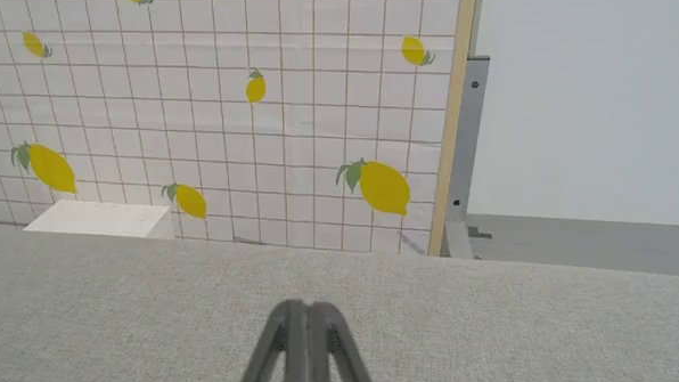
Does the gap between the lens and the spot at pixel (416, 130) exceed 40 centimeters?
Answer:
yes
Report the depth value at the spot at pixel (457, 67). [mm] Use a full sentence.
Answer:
Relative to the camera, the spot at pixel (457, 67) sits at a depth of 847 millimeters.
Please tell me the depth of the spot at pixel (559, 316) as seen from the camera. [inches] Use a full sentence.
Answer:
From the viewpoint of this photo, the spot at pixel (559, 316) is 14.4 inches away.
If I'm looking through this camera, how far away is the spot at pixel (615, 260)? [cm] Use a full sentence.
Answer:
The z-distance from the camera to the spot at pixel (615, 260) is 112.5 centimeters.
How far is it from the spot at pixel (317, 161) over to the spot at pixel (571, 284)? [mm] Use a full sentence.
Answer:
A string stretched from the spot at pixel (317, 161) to the spot at pixel (571, 284) would measure 568 millimeters.
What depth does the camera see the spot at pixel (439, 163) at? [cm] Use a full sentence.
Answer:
The spot at pixel (439, 163) sits 90.6 centimeters from the camera.
